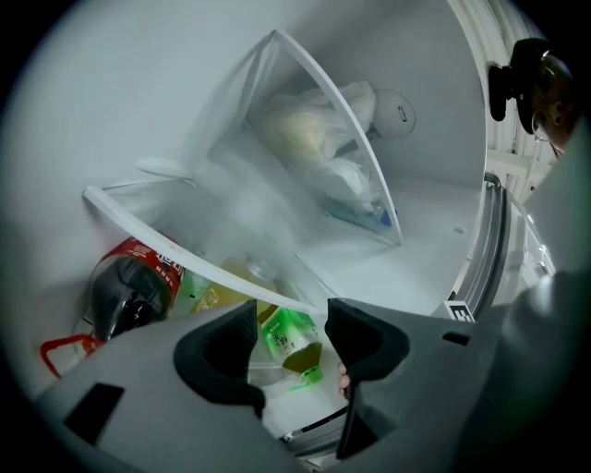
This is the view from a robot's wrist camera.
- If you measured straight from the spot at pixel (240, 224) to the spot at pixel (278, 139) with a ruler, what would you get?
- 24.4 cm.
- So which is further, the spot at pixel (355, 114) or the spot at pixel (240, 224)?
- The spot at pixel (240, 224).
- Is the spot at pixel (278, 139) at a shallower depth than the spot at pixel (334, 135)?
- No.
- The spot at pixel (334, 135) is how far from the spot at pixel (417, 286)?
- 34.4 cm.
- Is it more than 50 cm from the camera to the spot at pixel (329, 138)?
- No.
